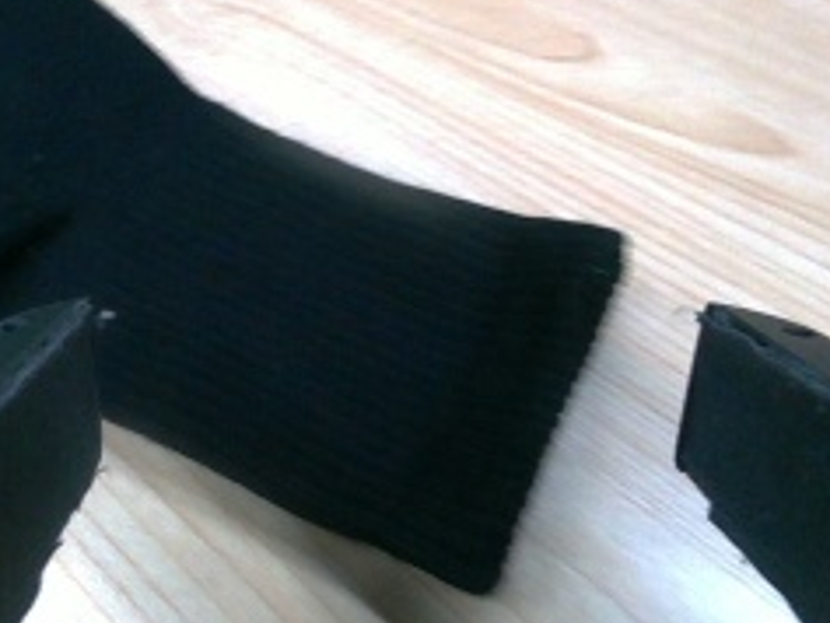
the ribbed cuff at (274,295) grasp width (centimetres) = 10.1
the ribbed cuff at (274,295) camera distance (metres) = 0.158
